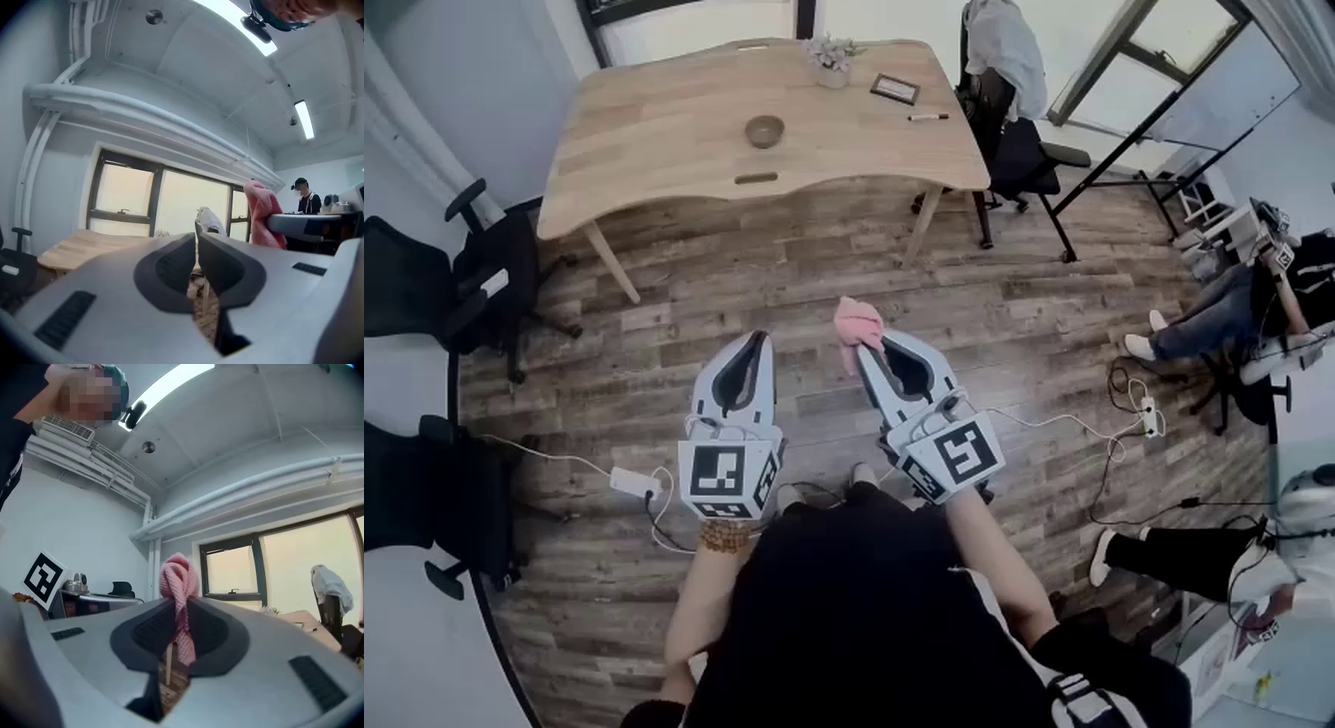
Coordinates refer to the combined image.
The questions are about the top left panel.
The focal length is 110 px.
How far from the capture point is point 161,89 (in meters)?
1.40

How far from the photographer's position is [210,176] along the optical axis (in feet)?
6.78

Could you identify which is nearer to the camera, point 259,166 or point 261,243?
point 261,243

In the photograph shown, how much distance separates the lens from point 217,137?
1.20 metres

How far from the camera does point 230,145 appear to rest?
4.216 ft

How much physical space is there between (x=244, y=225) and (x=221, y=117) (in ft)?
9.18

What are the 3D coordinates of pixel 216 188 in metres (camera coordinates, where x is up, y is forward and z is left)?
(-0.131, 2.203, -0.730)

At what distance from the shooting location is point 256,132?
233.8 cm

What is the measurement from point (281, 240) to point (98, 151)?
70.90 inches

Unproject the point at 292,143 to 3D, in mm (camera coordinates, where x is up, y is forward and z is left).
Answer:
(1228, 2209, -3386)

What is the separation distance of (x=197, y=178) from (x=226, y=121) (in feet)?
4.60

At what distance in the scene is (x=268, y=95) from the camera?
129.8cm

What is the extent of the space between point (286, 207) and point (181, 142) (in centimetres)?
362.5

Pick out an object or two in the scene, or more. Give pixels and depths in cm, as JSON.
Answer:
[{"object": "pink cloth", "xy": [260, 221], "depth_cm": 12.4}]

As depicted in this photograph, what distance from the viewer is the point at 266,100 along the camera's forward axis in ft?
4.60

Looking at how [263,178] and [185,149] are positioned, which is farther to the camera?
[263,178]

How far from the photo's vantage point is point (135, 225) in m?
1.48

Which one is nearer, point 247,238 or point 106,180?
point 106,180
